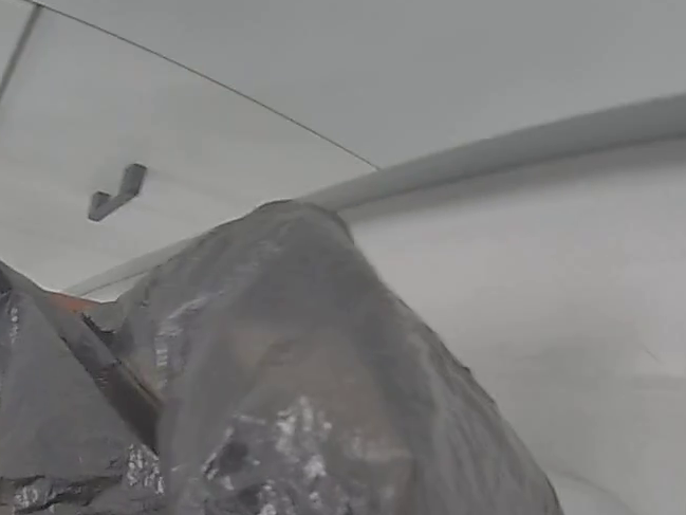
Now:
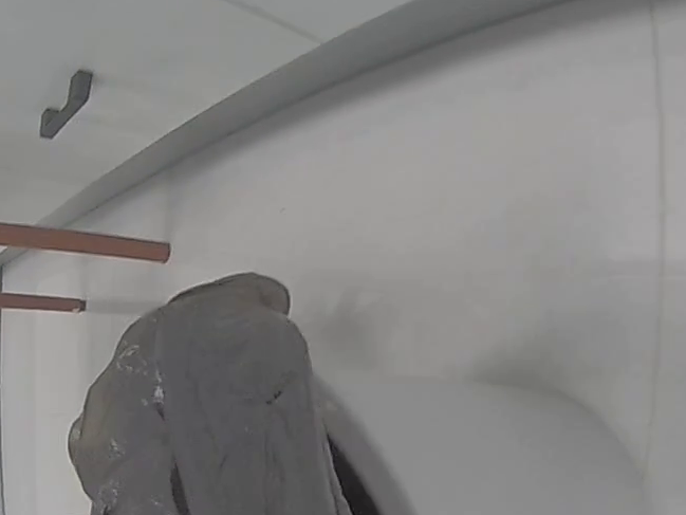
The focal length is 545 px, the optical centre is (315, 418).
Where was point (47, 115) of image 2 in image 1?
[97, 198]
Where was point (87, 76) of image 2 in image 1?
[141, 170]
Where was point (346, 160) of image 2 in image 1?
[389, 274]
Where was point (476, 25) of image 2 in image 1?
[532, 156]
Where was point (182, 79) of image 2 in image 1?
[235, 183]
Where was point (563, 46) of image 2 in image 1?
[619, 188]
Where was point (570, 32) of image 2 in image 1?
[627, 174]
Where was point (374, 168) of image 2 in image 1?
[417, 288]
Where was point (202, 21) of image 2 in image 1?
[262, 135]
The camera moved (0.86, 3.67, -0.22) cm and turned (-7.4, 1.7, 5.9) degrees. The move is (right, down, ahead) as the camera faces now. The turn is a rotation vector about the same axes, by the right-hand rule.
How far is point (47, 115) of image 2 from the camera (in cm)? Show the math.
Match in image 1: (97, 198)
Lens distortion: too large to triangulate
Depth by eye ≈ 40.2 cm
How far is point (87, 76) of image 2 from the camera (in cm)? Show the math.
Match in image 1: (141, 170)
Lens distortion: too large to triangulate
Depth by eye ≈ 34.3 cm
